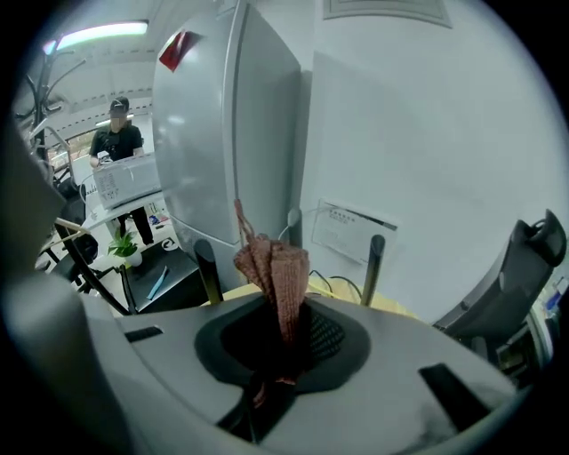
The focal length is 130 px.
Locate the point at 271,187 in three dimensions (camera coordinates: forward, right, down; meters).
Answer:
(0.605, -0.062, -0.172)

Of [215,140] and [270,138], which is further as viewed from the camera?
[270,138]

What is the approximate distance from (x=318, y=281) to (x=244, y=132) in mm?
452

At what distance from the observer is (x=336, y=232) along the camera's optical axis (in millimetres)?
537

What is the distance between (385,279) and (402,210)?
31.5cm

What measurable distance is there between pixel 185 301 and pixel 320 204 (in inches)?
31.34

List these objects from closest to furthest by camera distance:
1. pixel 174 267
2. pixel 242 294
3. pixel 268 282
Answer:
1. pixel 268 282
2. pixel 242 294
3. pixel 174 267

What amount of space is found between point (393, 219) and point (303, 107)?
0.658 metres

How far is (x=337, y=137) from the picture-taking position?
400 mm

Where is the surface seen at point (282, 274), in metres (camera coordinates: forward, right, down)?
(0.078, -0.002, 0.029)

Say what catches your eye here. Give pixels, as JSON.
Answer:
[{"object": "reddish cloth", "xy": [275, 258]}]

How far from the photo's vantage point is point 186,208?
0.475 m

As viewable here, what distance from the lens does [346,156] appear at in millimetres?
411

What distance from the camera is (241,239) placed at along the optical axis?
1.603ft

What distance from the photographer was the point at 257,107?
343 millimetres

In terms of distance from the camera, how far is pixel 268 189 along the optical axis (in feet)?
1.923

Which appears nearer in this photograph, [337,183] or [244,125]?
[244,125]

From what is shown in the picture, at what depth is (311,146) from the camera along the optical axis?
0.466m
